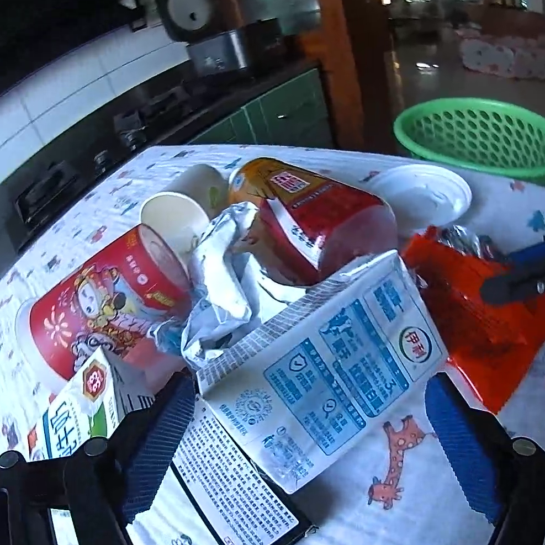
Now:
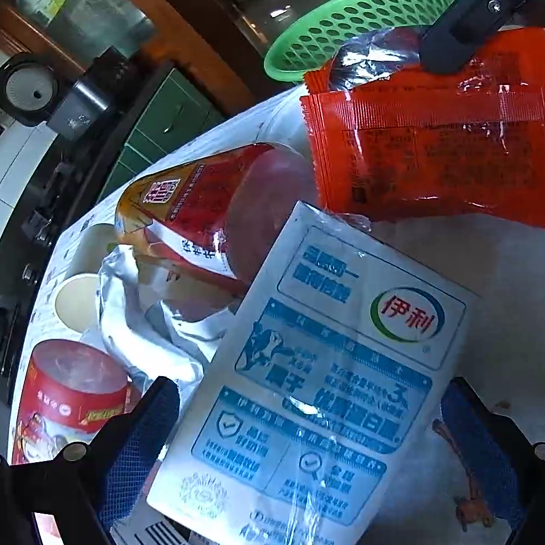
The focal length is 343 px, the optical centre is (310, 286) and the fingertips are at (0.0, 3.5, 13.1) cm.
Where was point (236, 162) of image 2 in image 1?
[357, 199]
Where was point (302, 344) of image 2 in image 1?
[359, 333]
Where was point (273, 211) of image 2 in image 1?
[358, 242]
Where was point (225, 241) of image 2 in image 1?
[324, 244]
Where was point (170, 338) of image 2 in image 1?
[241, 281]
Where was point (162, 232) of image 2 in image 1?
[280, 210]
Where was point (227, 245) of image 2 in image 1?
[323, 247]
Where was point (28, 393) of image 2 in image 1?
[116, 251]
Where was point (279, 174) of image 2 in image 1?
[374, 222]
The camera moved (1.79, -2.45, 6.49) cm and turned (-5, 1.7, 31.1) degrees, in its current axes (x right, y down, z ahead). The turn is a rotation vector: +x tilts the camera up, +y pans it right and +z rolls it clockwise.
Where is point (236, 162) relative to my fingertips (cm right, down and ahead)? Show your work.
In image 1: (357, 199)
Lens distortion: too large to triangulate
Estimated depth ≈ 15.4 cm
Right of the camera ≈ -3.6 cm
Down from the camera ≈ -6.0 cm
Offset = (right, down, depth) - fingertips = (-3.6, -6.0, 15.4) - (0.0, 3.5, 13.1) = (-3.6, -9.5, 2.3) cm
Would the fingertips close on that exact spot? no
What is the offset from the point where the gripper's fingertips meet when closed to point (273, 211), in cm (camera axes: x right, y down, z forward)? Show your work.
In image 1: (358, 242)
Lens distortion: small
With the camera's turn undone = (358, 242) rotated by (5, -1.7, -31.1) degrees = (311, 197)
Disparity in x = 311 - 273 = 38 px
Pixels from centre = 311 - 310 = 1 px
Depth = (focal length · move right - pixels from centre · move ahead) / disparity = (343 · 1.79 - 1 · 6.49) / 38 = (613.97 - 6.49) / 38 = 607.48 / 38 = 16.0 cm
Right of the camera = (x - centre x) · depth / focal length = (273 - 310) · 16.0 / 343 = -1.7 cm
Down from the camera = (y - centre y) · depth / focal length = (211 - 286) · 16.0 / 343 = -3.5 cm
Offset = (right, down, depth) - fingertips = (-1.7, -3.5, 16.0) - (0.0, 3.5, 13.1) = (-1.7, -7.0, 2.9) cm
Would the fingertips close on that exact spot? no
